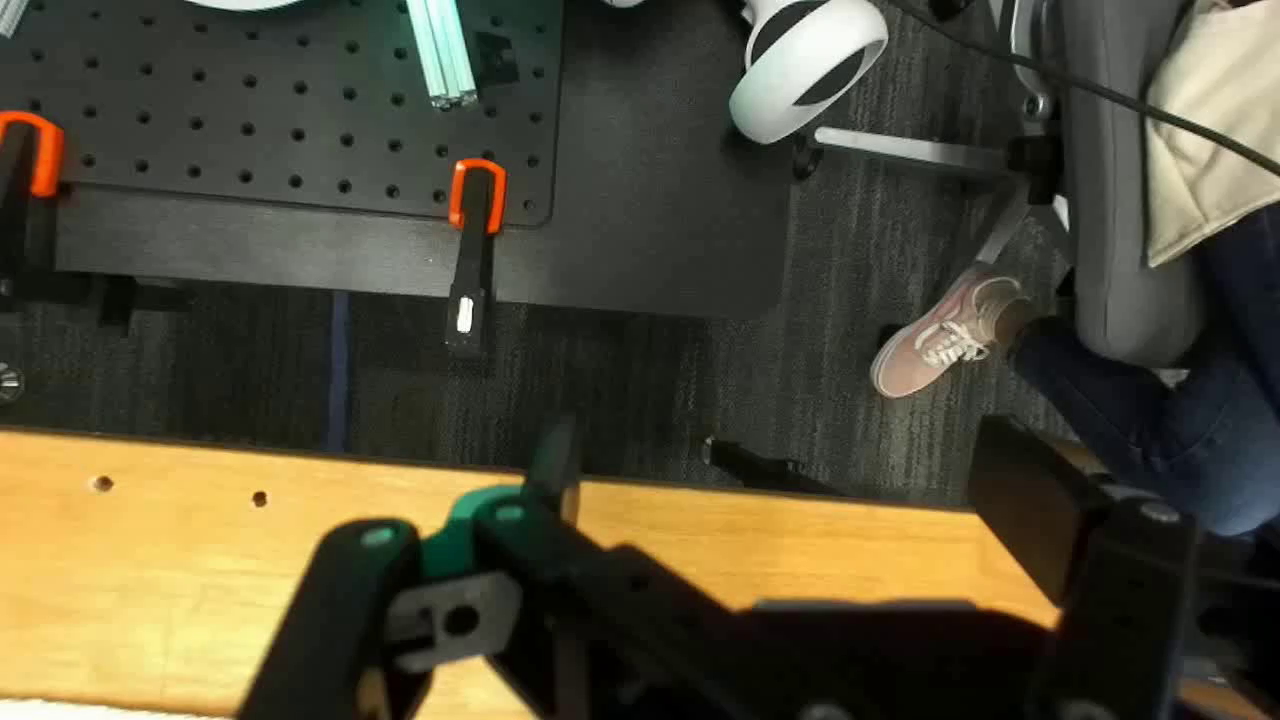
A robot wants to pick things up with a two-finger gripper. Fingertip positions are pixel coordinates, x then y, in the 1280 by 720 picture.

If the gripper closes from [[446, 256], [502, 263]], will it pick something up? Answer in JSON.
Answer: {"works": true}

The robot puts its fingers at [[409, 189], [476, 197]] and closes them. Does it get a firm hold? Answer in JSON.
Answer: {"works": false, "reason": "finger_hits_object"}

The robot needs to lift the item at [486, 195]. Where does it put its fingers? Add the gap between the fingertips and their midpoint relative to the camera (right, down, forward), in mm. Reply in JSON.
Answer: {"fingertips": [[441, 253], [507, 261]], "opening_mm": 37, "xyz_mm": [-98, -62, 426]}

